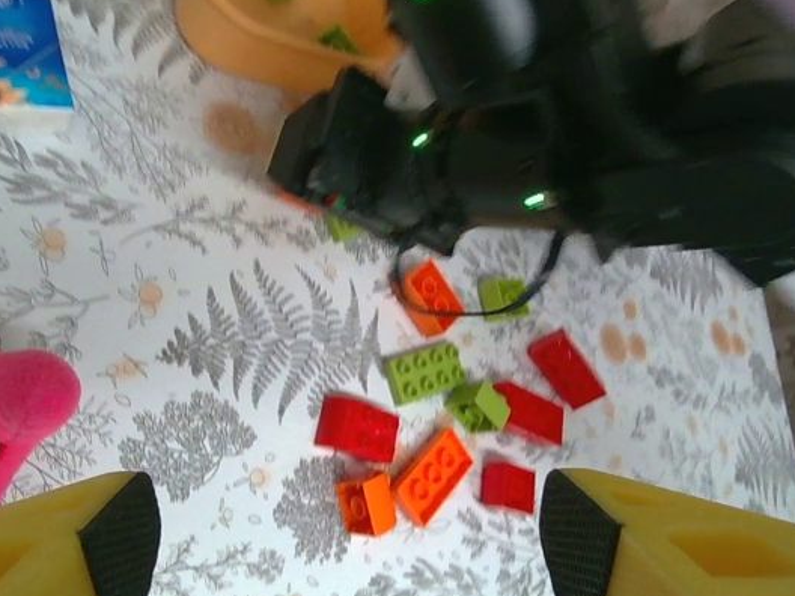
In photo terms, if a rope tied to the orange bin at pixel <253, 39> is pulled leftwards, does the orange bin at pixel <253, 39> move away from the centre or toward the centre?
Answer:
away from the centre
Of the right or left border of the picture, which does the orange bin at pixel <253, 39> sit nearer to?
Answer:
left
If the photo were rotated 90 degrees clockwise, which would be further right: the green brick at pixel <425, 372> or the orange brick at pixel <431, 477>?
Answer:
the green brick
